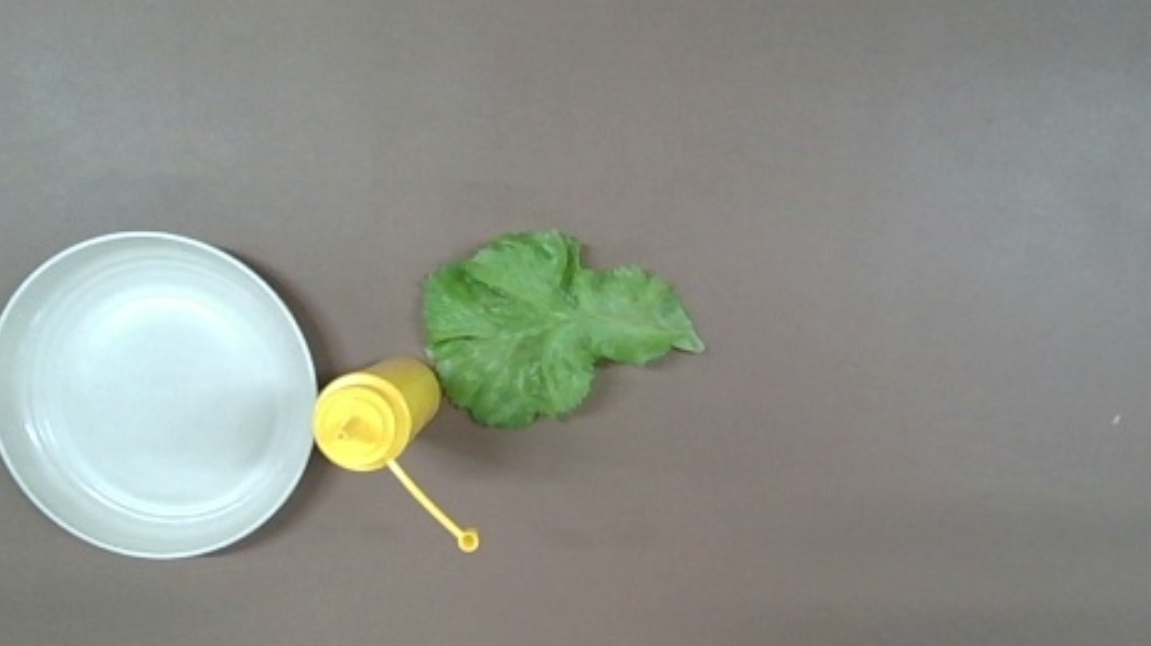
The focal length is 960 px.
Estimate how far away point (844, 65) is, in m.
0.576
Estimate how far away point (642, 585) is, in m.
0.623
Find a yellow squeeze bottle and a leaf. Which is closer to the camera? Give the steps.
Yellow squeeze bottle: pixel (370, 412), depth ≈ 45.0 cm
Leaf: pixel (523, 321), depth ≈ 58.3 cm
Compare the depths: 45.0 < 58.3
Answer: yellow squeeze bottle
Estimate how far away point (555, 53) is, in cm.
57.2
